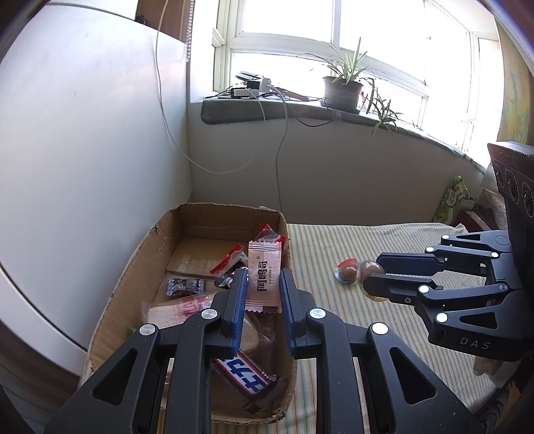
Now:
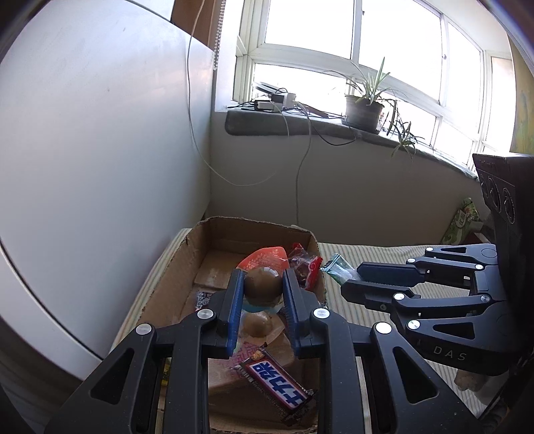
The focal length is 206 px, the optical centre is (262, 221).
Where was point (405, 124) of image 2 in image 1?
[384, 101]
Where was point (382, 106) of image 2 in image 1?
[361, 85]
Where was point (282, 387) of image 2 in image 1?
[240, 370]
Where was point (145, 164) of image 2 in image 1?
[116, 159]
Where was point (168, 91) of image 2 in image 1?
[137, 87]
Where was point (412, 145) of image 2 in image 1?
[393, 122]
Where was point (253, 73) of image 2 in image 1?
[233, 63]
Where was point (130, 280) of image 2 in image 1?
[109, 272]
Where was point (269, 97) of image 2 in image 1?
[245, 85]
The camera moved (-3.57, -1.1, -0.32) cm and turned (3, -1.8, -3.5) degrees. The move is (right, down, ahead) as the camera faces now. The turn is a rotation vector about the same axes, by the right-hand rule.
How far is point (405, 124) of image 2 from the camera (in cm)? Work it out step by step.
In image 1: (384, 101)
Lens distortion: too large to triangulate
Depth ~ 45.5 cm
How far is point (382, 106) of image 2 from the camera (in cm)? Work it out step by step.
In image 1: (361, 85)
Lens distortion: too large to triangulate
Depth ~ 54.1 cm
